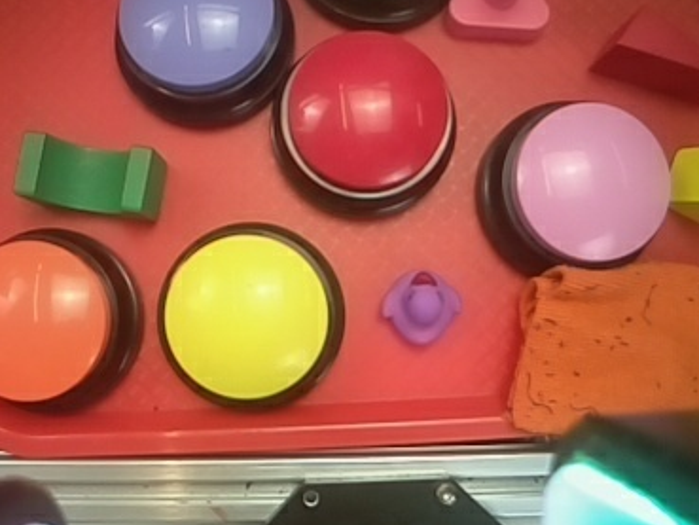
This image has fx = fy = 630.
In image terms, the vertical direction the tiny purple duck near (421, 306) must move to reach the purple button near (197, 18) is up.
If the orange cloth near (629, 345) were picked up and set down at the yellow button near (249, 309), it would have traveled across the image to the left.
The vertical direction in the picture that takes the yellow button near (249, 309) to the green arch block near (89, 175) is up.
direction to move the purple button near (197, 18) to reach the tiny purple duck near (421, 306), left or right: right
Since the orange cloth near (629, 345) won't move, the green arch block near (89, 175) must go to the right in the image to meet it.
